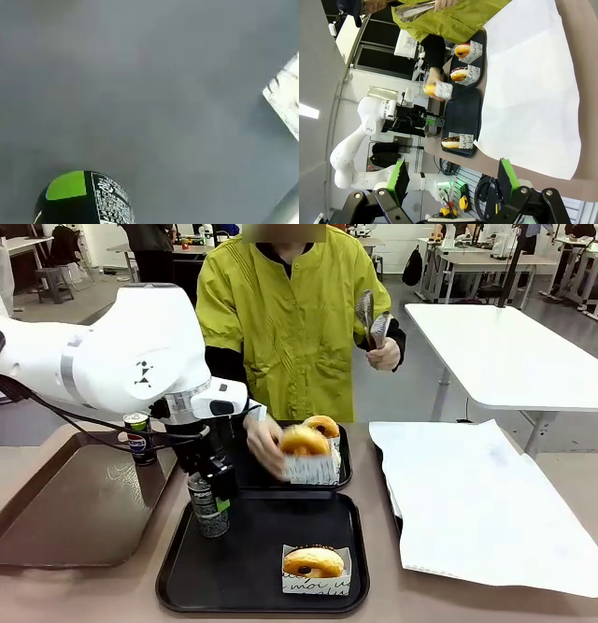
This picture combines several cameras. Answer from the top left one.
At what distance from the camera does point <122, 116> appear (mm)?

236

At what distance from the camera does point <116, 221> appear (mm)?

143

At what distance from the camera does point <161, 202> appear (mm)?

257

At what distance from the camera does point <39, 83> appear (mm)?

217

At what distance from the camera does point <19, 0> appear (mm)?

204

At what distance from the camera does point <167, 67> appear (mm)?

237

